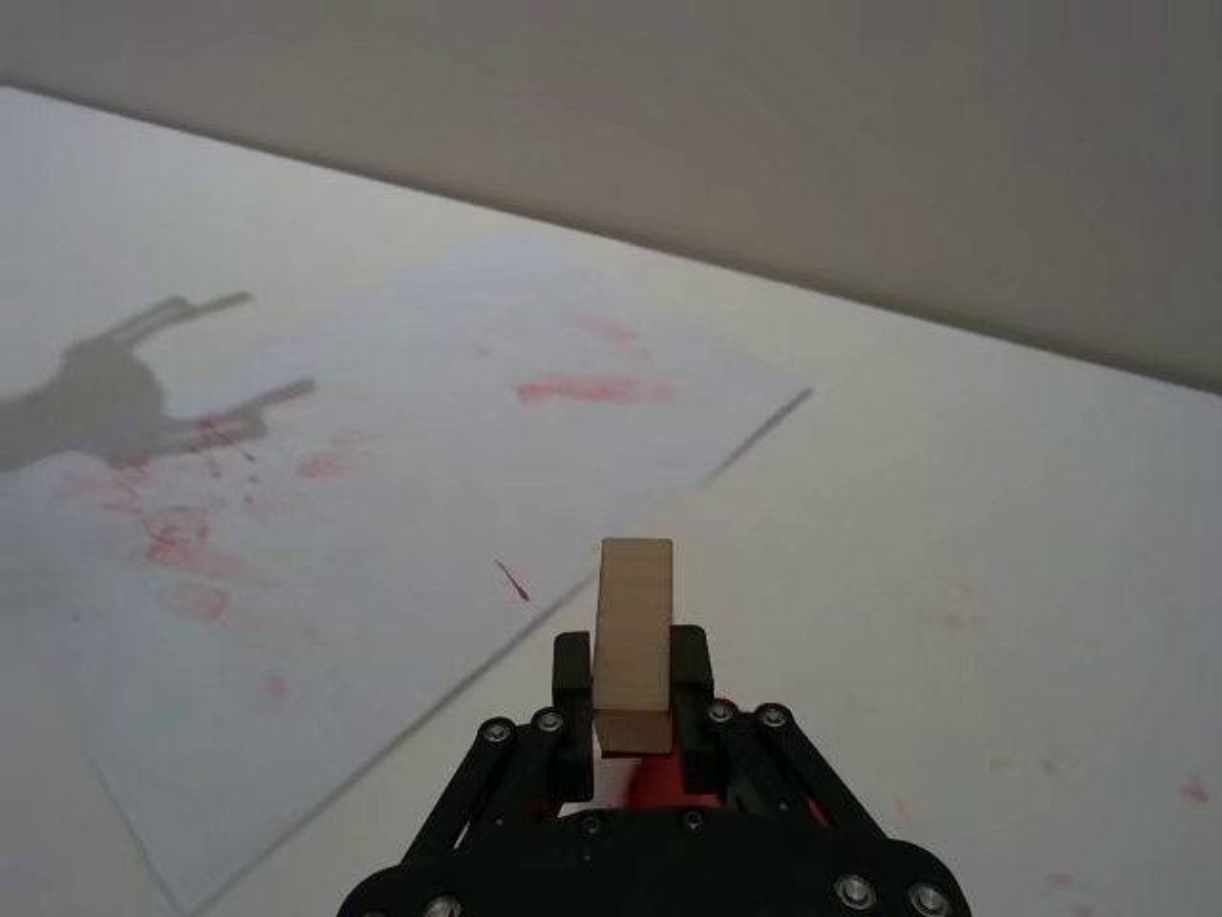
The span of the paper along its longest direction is 11.7 inches.
